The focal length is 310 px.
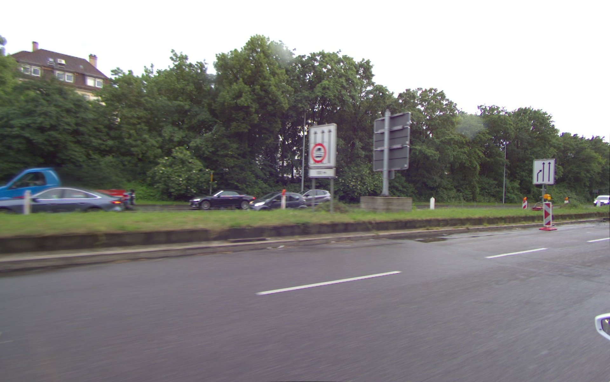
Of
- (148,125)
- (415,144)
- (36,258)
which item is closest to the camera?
(36,258)

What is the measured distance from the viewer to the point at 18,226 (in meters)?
7.12

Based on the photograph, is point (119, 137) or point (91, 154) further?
point (119, 137)

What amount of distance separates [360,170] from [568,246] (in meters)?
26.3

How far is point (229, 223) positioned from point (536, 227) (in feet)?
46.7

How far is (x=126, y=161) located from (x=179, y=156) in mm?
5759

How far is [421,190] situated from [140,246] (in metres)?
41.4

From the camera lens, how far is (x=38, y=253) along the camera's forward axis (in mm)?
6544

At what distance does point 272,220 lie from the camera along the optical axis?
32.4 ft

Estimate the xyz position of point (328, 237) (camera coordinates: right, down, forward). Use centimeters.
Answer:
(65, 132, 962)

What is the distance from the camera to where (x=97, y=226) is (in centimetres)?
757

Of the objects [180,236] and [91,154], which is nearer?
[180,236]

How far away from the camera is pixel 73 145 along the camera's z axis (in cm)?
2512

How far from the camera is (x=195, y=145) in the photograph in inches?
1110

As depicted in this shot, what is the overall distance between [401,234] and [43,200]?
13874 millimetres

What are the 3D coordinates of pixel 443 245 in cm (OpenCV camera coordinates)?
(394, 145, 902)

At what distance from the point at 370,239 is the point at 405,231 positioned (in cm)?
180

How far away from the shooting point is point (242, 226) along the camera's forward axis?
8.96m

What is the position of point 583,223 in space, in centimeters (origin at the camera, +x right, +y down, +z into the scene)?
(1443, 152, 1634)

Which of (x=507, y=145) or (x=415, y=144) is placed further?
(x=507, y=145)

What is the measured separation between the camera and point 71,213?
10632mm

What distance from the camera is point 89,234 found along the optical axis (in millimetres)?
7071

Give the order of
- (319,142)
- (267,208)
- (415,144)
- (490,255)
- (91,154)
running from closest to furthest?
(490,255), (319,142), (267,208), (91,154), (415,144)
